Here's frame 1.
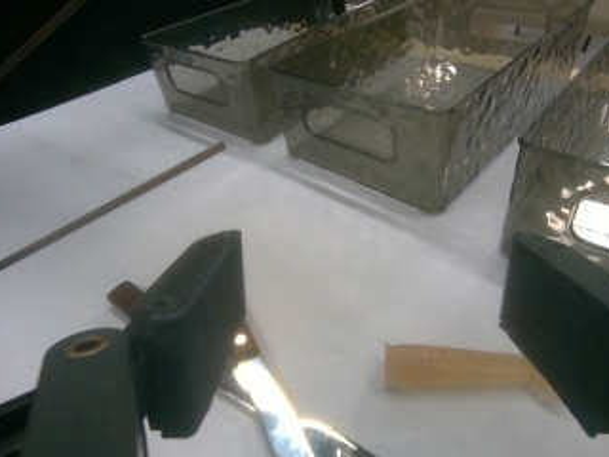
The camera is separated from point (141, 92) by 516 millimeters.
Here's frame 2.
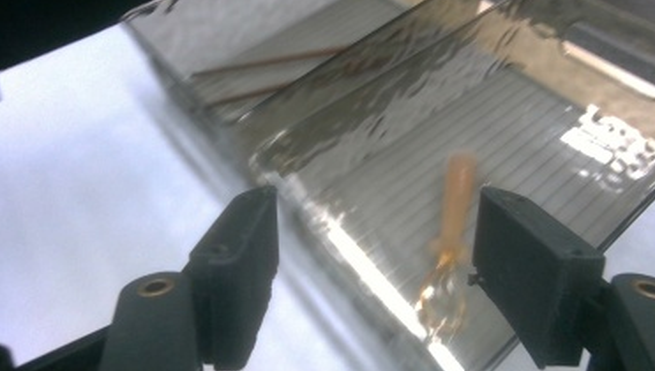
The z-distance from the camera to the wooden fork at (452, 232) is 249 millimeters.
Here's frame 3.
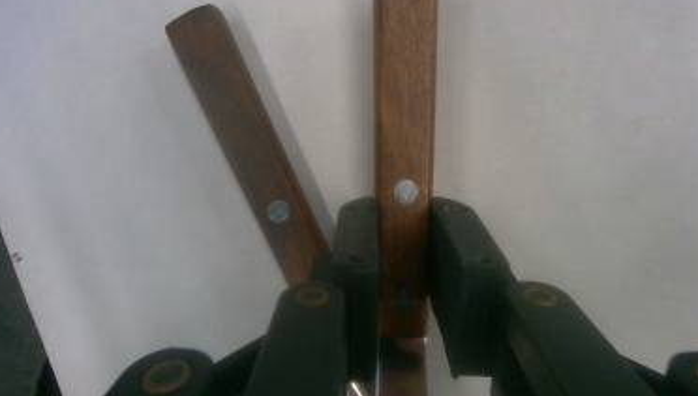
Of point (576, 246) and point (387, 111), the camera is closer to point (387, 111).
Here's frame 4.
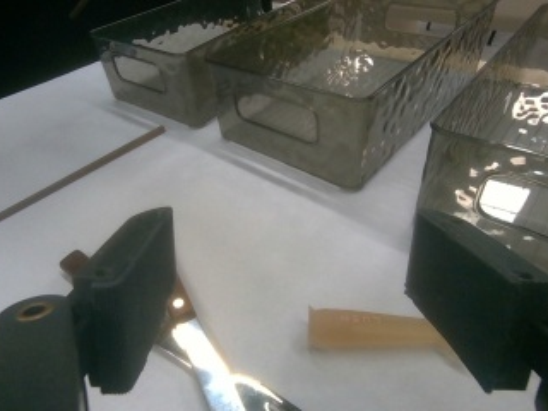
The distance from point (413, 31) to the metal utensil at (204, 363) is 428 millimeters.
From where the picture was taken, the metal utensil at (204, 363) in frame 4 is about 191 millimeters away.
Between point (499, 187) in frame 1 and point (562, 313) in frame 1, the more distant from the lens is point (499, 187) in frame 1.
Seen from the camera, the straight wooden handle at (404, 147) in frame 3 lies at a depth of 87 millimeters.
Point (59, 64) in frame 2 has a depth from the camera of 398 millimeters.
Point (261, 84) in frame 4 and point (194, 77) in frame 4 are 94 millimeters apart.
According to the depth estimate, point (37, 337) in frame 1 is 250 millimeters from the camera.
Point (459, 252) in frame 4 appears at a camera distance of 80 millimeters.
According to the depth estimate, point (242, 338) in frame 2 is 71 millimeters from the camera.
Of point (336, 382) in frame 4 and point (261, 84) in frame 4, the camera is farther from point (261, 84) in frame 4.
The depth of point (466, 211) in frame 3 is 89 millimeters.
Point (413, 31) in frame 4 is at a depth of 440 millimeters.
